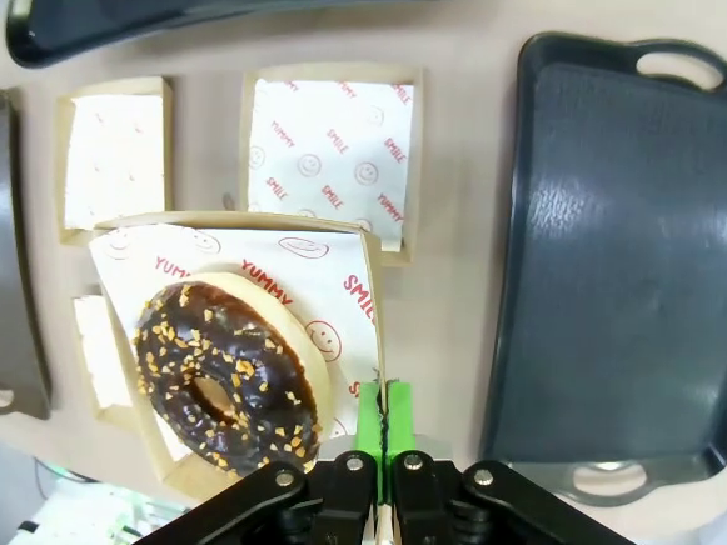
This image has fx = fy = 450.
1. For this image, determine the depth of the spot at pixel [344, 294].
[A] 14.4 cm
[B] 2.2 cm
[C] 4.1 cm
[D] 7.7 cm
[A] 14.4 cm
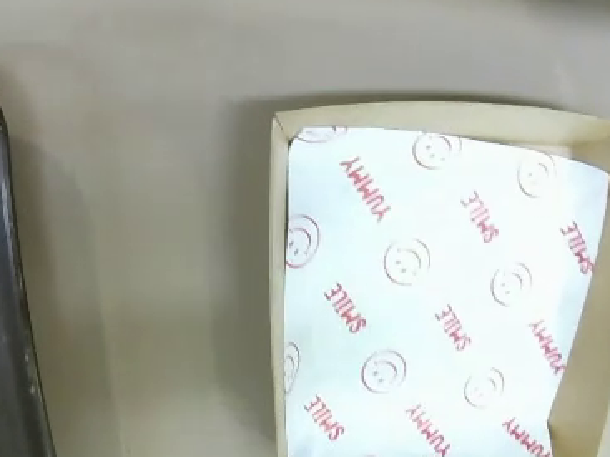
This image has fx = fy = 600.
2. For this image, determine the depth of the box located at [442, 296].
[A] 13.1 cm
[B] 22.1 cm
[B] 22.1 cm
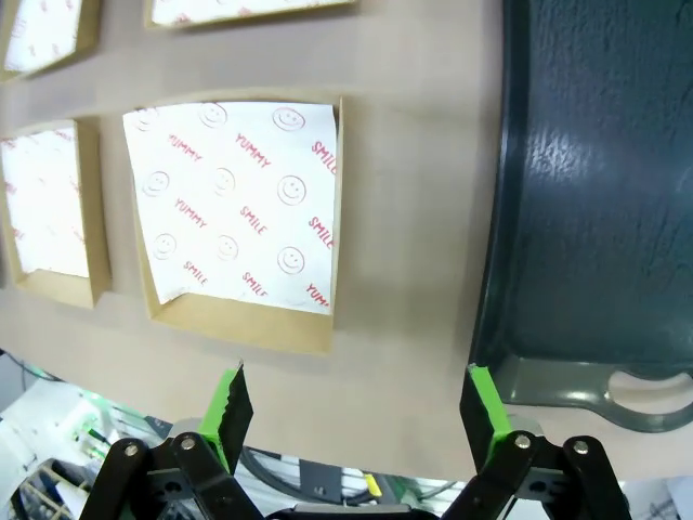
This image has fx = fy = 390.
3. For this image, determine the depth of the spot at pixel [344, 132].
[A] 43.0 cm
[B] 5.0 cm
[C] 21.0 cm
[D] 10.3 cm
[C] 21.0 cm
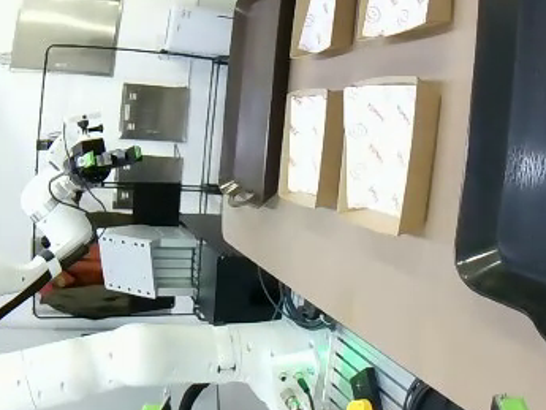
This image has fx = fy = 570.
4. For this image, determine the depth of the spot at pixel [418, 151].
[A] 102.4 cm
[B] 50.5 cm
[B] 50.5 cm
